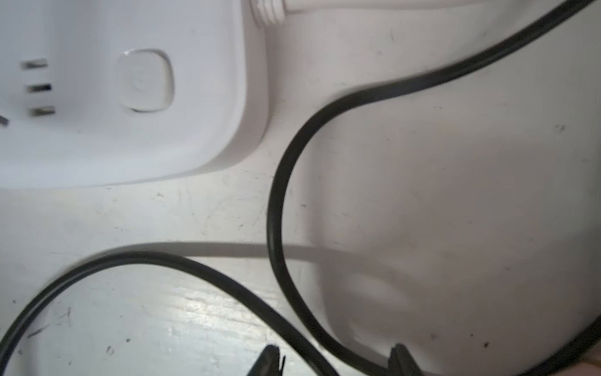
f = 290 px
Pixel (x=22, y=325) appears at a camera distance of 134 millimeters.
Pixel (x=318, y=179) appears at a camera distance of 114 millimeters.
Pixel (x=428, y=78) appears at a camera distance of 104 millimeters.
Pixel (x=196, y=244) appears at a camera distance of 123 millimeters.
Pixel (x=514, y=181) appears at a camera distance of 103 millimeters.
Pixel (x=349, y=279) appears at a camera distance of 115 millimeters.
